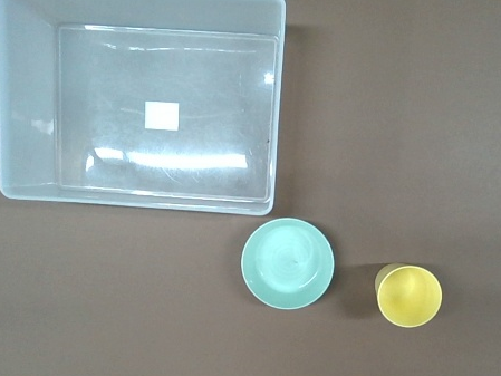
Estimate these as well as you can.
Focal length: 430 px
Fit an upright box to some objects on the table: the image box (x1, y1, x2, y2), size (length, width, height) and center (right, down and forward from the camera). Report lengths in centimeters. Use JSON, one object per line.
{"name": "yellow cup", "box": [375, 263, 442, 328], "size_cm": [7.9, 7.5, 8.0], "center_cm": [19.2, 13.0, 52.7]}
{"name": "turquoise bowl", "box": [241, 218, 335, 309], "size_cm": [11.9, 11.7, 2.8], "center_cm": [4.9, 10.1, 57.1]}

